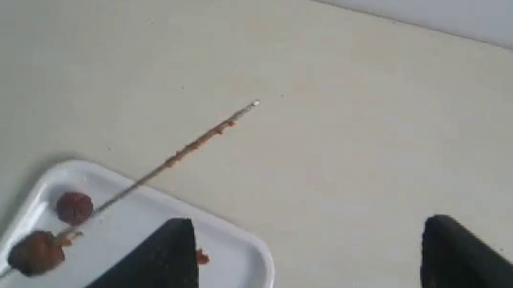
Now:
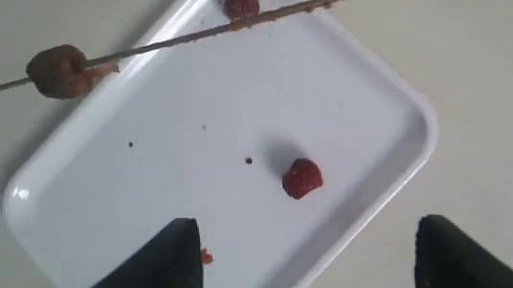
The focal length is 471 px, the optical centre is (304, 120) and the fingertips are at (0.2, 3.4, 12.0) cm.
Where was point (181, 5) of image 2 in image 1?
[19, 222]
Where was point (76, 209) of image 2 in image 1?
out of view
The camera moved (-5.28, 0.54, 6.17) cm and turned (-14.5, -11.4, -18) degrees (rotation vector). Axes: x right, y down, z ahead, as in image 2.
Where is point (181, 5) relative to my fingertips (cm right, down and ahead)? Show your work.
Match in image 1: (19, 222)
Lens distortion: small
With the camera's turn undone = (19, 222) rotated by (14.5, 11.4, 18) degrees = (136, 29)
Shift in x = 136 - 181 = -45 px
Pixels from centre = 136 - 304 = -168 px
Depth = (focal length * move right - pixels from centre * move ahead) / shift = (471 * (-5.28) - (-168) * 6.17) / (-45) = (-2486.88 - (-1036.56)) / (-45) = -1450.32 / (-45) = 32.2 cm
Right of the camera = (x - centre x) * depth / focal length = (181 - 304) * 32.2 / 471 = -8.4 cm
Down from the camera = (y - centre y) * depth / focal length = (5 - 120) * 32.2 / 471 = -7.9 cm
Offset = (right, down, depth) - fingertips = (-8.4, -7.9, 32.2) - (0.2, 3.4, 12.0) = (-8.6, -11.3, 20.2) cm
Between the fingers? no
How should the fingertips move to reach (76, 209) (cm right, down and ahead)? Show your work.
Match in image 1: out of view, so can't triangulate
Estimated depth: about 33.1 cm
Right of the camera = (x - centre x) * depth / focal length = (76 - 304) * 33.1 / 471 = -16.0 cm
Down from the camera = (y - centre y) * depth / focal length = (209 - 120) * 33.1 / 471 = 6.3 cm
Offset = (right, down, depth) - fingertips = (-16.0, 6.3, 33.1) - (0.2, 3.4, 12.0) = (-16.2, 2.9, 21.1) cm
Between the fingers? no
